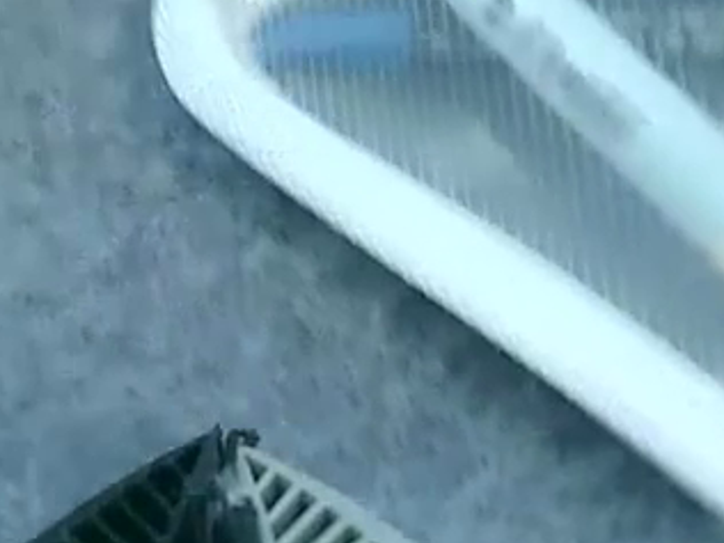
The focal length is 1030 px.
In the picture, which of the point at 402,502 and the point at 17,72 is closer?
the point at 402,502

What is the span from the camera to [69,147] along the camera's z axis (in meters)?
0.177

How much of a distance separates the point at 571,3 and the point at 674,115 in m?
0.025

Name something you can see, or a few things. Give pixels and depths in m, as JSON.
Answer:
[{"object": "tan-barrelled pen", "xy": [601, 129], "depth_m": 0.160}]

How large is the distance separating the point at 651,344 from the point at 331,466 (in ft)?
0.158

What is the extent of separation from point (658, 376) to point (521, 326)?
0.019 m

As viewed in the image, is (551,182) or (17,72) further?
(17,72)

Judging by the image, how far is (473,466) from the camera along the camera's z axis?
0.148 m

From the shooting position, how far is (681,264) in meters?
0.152

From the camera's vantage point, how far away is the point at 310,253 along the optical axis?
0.532ft

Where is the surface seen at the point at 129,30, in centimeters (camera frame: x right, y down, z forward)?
(-4.1, -4.3, 18.2)

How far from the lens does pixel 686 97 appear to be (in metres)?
0.159

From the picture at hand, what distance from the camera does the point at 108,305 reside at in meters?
0.166

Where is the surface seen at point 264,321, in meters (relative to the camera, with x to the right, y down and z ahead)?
(-0.015, 0.008, 0.160)

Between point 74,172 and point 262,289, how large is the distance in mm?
42

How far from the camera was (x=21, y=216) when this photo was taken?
0.174 m

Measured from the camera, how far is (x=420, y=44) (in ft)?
0.557
